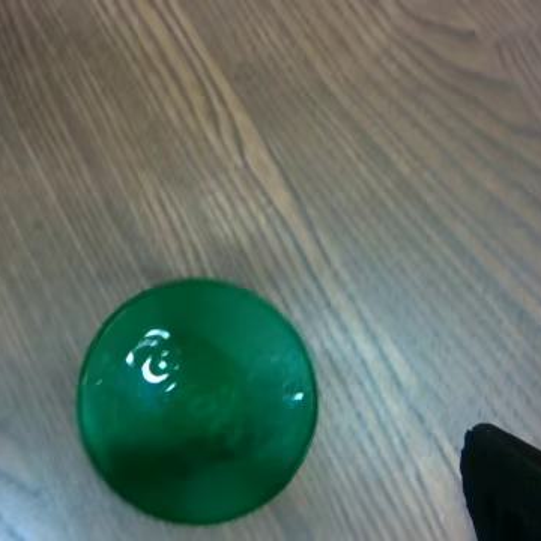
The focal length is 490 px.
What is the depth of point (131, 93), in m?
0.235
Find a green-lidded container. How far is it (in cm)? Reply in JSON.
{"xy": [199, 389], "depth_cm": 13.1}
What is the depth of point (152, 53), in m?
0.238
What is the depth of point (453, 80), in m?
0.238
